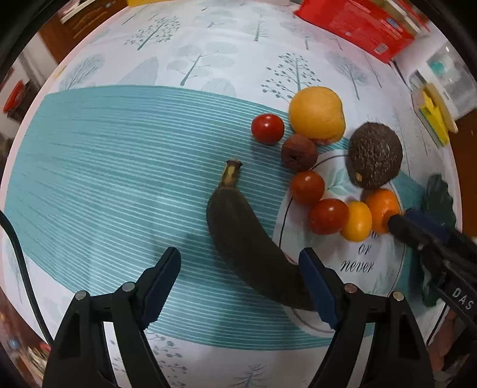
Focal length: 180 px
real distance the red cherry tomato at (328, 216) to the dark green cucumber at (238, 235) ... 6.4 cm
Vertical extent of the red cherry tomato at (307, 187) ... 2.1 cm
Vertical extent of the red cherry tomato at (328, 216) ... 2.6 cm
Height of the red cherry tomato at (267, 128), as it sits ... 2.4 cm
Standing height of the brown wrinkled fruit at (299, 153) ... 2.5 cm
